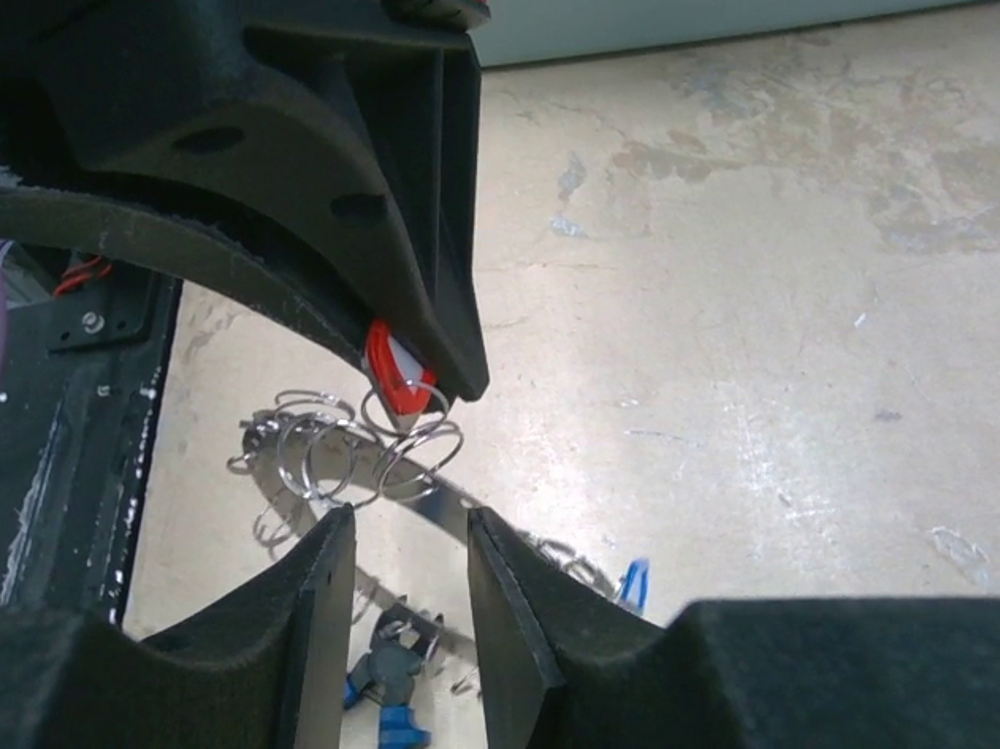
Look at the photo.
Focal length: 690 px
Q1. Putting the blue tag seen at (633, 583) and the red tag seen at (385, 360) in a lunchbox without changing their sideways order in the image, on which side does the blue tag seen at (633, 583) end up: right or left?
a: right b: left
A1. a

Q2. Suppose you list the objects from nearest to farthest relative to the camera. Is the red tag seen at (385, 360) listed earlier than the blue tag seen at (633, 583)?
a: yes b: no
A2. a

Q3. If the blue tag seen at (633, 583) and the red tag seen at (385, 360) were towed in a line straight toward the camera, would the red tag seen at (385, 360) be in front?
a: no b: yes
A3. b

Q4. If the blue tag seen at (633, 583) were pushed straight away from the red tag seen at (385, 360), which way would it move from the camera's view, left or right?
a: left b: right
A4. b

